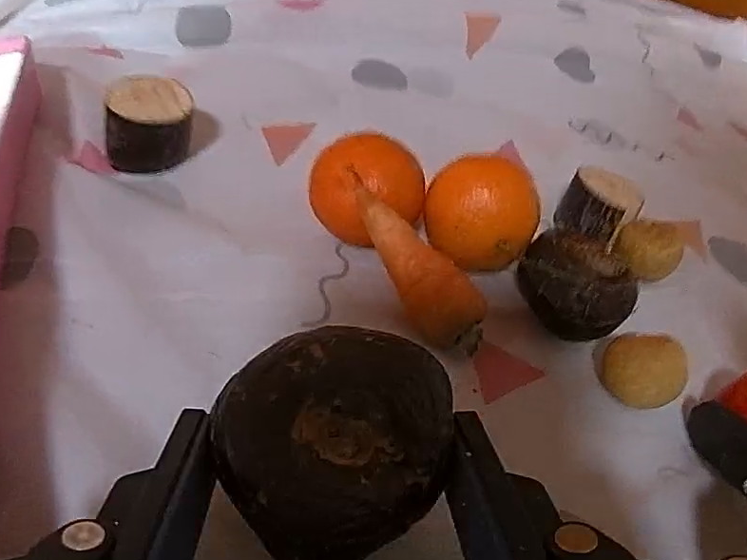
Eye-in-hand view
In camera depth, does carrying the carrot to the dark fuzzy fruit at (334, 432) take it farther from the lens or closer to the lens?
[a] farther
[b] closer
b
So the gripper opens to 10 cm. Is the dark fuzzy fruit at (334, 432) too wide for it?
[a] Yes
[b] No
b
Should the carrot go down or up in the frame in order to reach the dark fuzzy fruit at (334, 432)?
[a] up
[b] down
b
